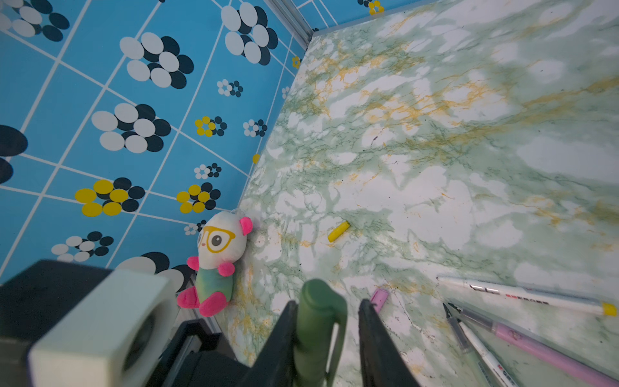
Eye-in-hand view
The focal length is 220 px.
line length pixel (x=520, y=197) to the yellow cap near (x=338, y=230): 22.3 centimeters
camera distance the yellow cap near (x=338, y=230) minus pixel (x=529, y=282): 13.5 centimeters
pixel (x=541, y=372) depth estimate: 18.7 centimeters
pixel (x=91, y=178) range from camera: 40.7 centimeters
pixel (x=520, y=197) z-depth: 23.1 centimeters
